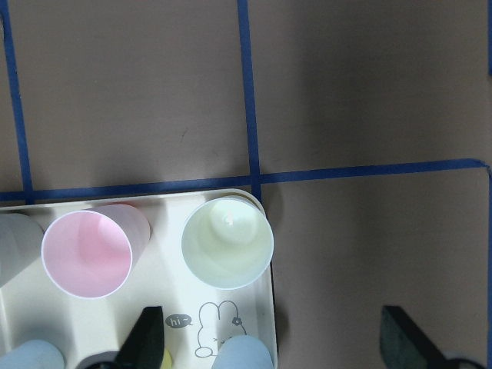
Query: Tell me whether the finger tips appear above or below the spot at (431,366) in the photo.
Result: The finger tips appear above the spot at (431,366) in the photo.
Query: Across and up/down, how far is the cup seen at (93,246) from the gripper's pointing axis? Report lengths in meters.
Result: It's 0.166 m to the left and 0.023 m down.
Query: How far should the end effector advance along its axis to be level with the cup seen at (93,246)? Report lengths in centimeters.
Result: It's 18.8 cm.
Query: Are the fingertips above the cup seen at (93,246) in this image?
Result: No.
